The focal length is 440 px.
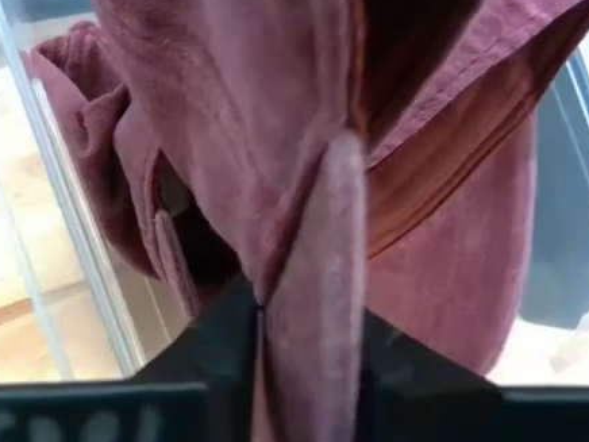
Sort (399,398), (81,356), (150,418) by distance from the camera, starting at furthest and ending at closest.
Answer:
(81,356) > (399,398) > (150,418)

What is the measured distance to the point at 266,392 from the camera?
3.22 inches

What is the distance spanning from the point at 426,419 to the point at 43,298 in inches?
8.82

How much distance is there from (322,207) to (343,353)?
0.022m

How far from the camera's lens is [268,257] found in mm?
78

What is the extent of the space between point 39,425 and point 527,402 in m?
0.040

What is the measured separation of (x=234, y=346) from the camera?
0.067 metres

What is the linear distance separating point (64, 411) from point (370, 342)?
5.0 centimetres

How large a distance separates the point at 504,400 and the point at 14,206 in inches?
9.65

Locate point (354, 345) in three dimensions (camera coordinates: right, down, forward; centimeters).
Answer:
(0.9, 1.9, 6.9)

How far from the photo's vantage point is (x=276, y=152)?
0.254 feet

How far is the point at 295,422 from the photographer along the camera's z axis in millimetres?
76

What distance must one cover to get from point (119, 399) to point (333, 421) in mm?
45

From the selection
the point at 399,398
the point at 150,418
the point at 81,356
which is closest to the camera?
the point at 150,418

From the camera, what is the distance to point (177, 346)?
0.219 ft

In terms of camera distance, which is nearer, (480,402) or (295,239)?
(480,402)

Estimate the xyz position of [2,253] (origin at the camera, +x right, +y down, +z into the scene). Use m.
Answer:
(-0.153, 0.017, 0.212)

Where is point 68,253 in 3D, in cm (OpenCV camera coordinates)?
(-12.4, 1.8, 22.8)

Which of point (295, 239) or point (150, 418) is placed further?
point (295, 239)

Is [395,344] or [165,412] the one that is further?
[395,344]

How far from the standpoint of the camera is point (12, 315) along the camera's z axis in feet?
0.691

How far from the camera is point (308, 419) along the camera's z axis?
0.073m

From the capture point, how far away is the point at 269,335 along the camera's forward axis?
0.079 metres
